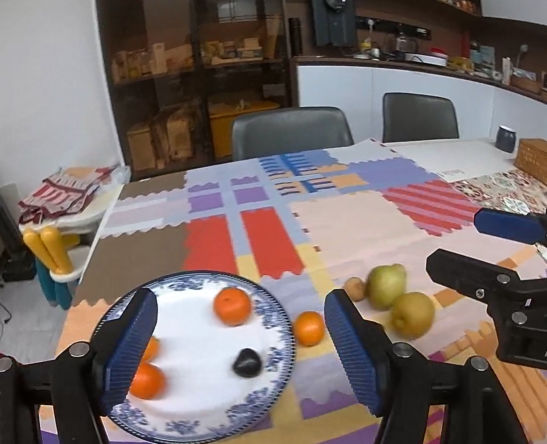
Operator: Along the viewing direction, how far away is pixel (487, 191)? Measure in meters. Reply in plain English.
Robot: The distance from the camera to pixel (487, 191) is 0.542 m.
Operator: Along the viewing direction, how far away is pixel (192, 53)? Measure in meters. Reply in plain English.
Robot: The distance from the camera to pixel (192, 53) is 1.046 m.
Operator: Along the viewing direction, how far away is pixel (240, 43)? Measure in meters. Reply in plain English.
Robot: The distance from the camera to pixel (240, 43) is 1.209 m.
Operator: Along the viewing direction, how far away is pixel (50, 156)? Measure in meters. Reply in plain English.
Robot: The distance from the camera to pixel (50, 156) is 1.291 m.
